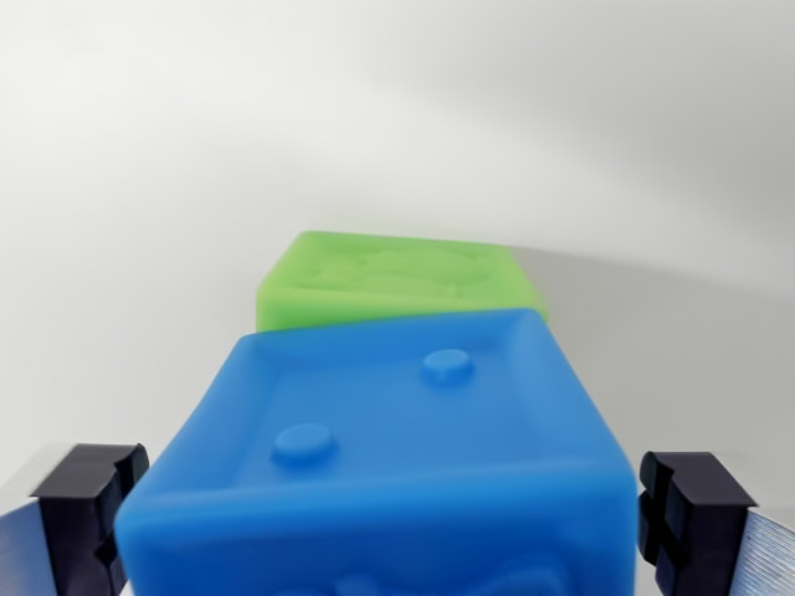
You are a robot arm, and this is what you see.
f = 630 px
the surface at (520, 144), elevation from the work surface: 0.000m
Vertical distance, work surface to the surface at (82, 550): 0.082m
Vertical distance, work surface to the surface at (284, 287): 0.045m
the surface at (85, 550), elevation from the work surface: 0.082m
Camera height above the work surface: 0.156m
